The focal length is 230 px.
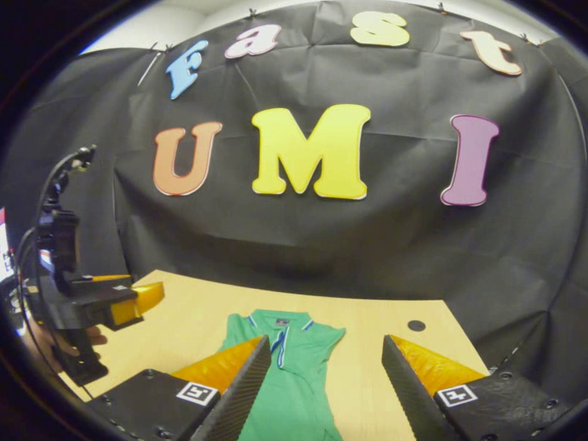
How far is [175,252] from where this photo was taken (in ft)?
2.831

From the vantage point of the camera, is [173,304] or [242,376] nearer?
[242,376]

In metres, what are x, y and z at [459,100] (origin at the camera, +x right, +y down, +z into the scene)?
(0.476, -0.444, 0.470)

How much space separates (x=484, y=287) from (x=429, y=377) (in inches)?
28.97

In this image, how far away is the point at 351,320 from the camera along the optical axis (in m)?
0.565

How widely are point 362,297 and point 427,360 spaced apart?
67.7 centimetres

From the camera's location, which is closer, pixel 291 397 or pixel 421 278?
pixel 291 397

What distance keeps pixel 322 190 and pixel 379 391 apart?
590 millimetres

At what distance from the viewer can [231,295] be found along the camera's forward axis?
2.281 ft

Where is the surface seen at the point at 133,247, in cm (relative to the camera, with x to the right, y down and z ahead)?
(-81.7, 12.7, 93.0)

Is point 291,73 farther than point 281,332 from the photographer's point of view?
Yes

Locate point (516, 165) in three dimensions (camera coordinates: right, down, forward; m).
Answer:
(0.668, -0.225, 0.433)

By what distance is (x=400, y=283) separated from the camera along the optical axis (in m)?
0.662

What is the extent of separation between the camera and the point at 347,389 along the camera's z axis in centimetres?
31.5

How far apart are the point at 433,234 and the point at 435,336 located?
34.2 cm

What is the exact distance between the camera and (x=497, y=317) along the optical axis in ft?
1.512

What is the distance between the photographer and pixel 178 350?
40.6 centimetres

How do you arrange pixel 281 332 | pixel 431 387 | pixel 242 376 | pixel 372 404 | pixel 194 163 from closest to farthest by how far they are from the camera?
1. pixel 431 387
2. pixel 242 376
3. pixel 372 404
4. pixel 281 332
5. pixel 194 163

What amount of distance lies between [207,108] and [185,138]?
14.8 cm

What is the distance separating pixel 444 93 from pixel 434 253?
23.20 inches

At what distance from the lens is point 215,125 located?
2.316 ft

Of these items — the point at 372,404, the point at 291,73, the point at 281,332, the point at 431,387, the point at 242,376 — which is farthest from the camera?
the point at 291,73

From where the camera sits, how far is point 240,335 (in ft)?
1.576
